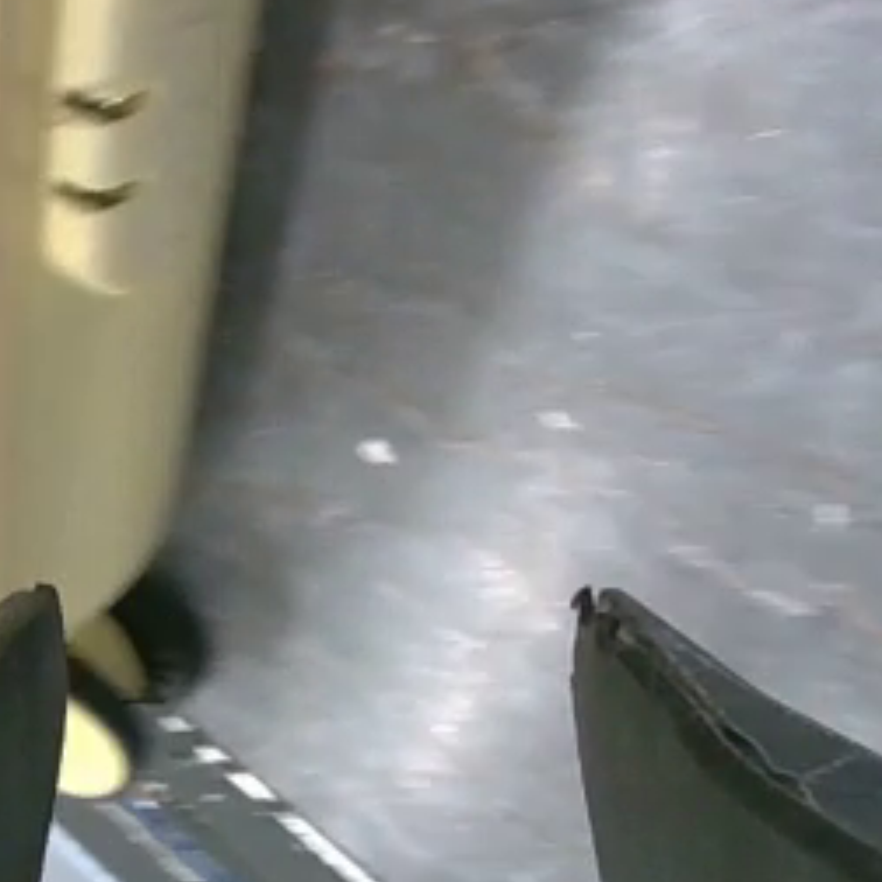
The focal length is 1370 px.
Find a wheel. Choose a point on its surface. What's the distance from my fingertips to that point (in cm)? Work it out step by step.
Where the fingertips would meet: pixel (315, 607), depth ≈ 14.9 cm
Wheel: pixel (103, 743), depth ≈ 38.7 cm
Forward = object depth − fingertip depth = 38.7 − 14.9 = 23.8 cm
Right of the fingertips ≈ -6.3 cm
Down from the fingertips ≈ 6.6 cm
Total distance = √(forward² + right² + down²) = √(23.8² + (-6.3)² + 6.6²) = 25.5 cm
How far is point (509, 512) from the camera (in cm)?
31.1
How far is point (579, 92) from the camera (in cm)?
25.1
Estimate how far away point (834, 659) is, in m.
0.271
